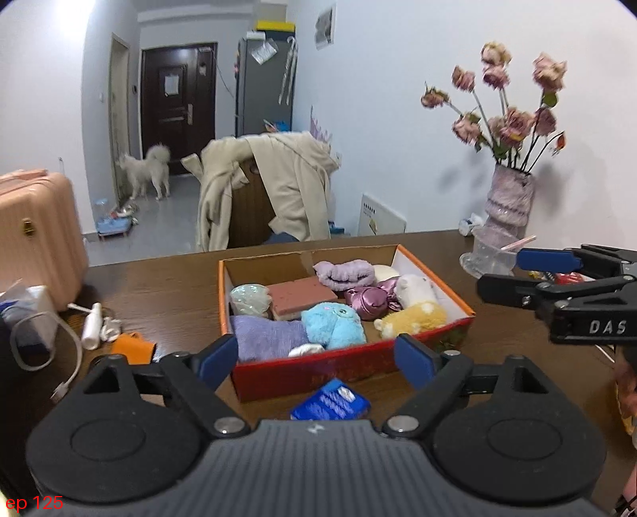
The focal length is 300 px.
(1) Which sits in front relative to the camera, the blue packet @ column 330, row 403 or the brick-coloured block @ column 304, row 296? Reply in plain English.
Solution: The blue packet sits closer.
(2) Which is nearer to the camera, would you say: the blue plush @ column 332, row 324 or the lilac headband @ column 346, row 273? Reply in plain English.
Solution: Going with the blue plush.
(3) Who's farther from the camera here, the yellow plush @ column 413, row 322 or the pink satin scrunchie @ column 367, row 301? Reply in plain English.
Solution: That's the pink satin scrunchie.
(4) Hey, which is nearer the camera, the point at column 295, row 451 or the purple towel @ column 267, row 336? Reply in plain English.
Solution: That would be the point at column 295, row 451.
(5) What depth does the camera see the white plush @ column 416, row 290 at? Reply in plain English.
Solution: Around 41.9 cm.
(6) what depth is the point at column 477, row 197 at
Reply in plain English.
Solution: Approximately 87.6 cm.
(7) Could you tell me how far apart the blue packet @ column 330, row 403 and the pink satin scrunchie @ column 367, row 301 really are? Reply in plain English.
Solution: 18.0 cm
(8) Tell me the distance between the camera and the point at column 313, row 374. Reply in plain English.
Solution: About 31.5 cm.
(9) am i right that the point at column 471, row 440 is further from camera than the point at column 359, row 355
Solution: No.
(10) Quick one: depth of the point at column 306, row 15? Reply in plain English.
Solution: 200.1 cm from the camera.
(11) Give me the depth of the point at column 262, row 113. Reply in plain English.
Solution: Roughly 262.1 cm.
